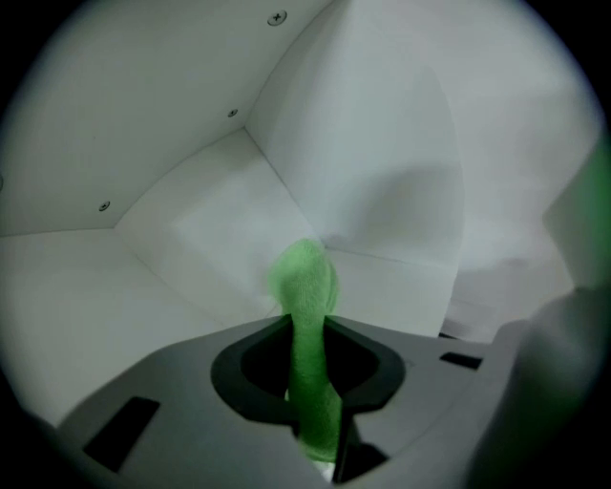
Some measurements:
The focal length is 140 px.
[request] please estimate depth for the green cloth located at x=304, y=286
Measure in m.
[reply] Around 0.108 meters.
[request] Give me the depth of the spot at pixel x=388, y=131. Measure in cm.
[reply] Around 9.5 centimeters.
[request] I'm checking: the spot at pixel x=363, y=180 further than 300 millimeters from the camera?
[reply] No.
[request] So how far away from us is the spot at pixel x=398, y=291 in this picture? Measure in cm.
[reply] Around 16.4 centimeters.
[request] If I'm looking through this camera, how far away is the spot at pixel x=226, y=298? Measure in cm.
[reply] Around 21.4 centimeters.
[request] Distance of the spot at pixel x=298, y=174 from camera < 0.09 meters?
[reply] No.
